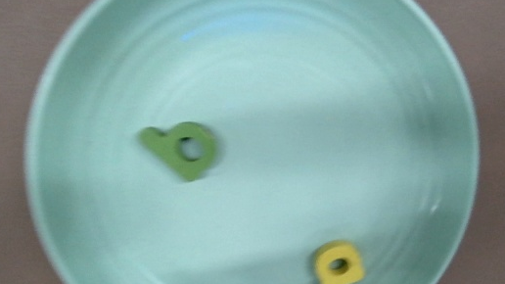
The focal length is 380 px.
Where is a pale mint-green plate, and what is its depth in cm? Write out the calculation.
Location: (329, 91)
Edges: (26, 166), (477, 166)
Size in pixels = 477 - 26 = 451 px
Physical size: about 19.6 cm
Depth = focal length * physical size / size in pixels = 380 * 19.6 / 451 = 16.5 cm
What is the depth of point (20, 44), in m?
0.16
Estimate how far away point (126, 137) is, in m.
0.17
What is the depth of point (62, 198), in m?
0.16
